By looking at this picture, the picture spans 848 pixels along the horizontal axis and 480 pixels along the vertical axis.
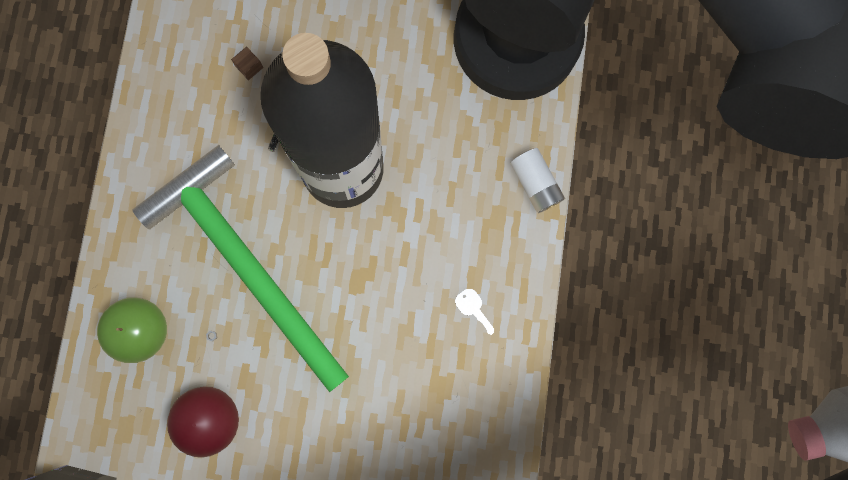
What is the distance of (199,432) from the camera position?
69.0 centimetres

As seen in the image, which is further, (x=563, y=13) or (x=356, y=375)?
(x=356, y=375)

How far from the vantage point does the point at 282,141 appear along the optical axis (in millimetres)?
574

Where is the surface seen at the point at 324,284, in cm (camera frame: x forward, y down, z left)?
(77.9, 4.6, 10.4)

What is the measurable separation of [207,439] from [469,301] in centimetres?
28.9

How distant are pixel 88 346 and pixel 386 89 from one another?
41.0 cm

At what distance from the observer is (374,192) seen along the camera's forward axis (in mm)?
793

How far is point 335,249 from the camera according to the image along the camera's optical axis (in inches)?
30.88

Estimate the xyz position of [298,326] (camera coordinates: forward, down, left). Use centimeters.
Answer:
(74.7, 8.7, 12.6)

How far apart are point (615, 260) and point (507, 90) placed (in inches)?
39.94

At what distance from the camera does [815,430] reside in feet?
1.78

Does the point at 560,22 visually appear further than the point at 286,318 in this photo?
No

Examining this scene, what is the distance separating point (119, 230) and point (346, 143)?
1.133 ft

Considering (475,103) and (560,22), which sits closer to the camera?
(560,22)

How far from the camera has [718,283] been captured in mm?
1713

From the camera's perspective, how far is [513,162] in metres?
0.78

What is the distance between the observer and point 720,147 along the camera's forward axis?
5.773ft
